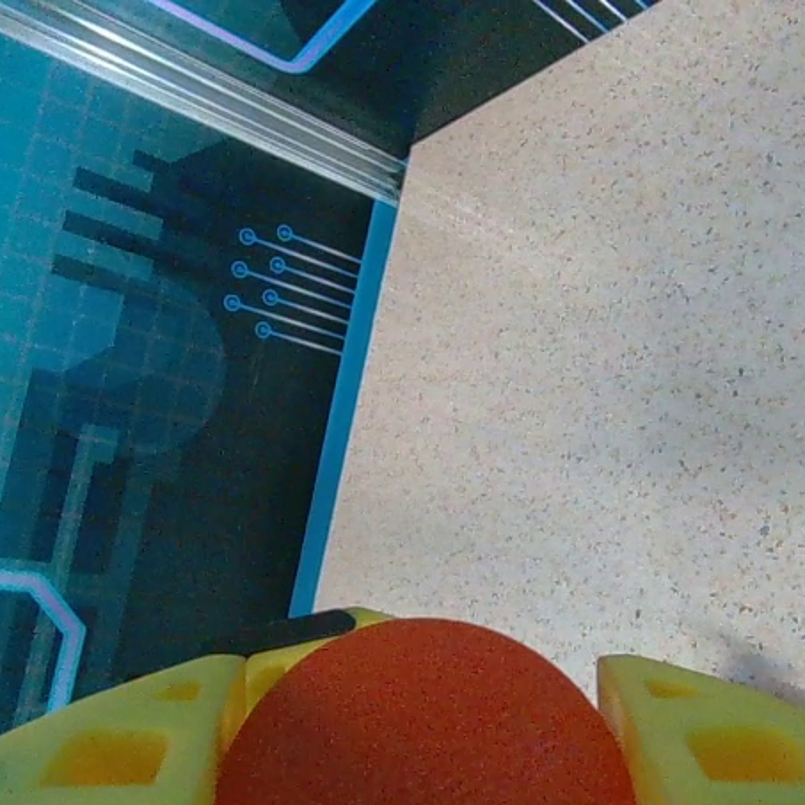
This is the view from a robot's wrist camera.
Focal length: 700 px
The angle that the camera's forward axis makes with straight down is 60 deg.
